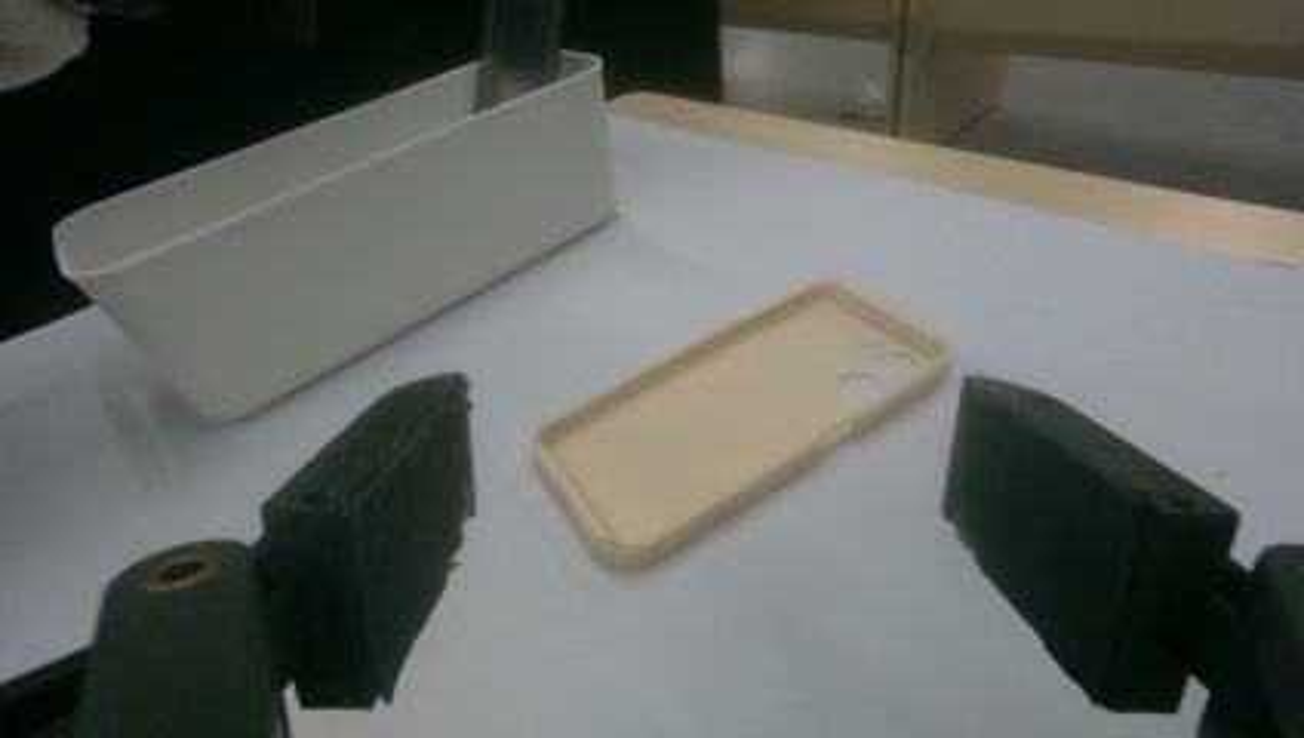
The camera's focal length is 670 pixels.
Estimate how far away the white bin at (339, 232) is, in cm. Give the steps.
Real size ≈ 26.1 cm
Edge pixels: (123, 333), (600, 89)
Apparent size = √((600 - 123)² + (333 - 89)²) = 536 px
Depth = focal length × real size / apparent size = 670 × 26.1 / 536 = 32.6 cm
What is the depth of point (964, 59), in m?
1.834
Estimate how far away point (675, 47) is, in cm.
138.1
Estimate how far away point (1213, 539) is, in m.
0.065
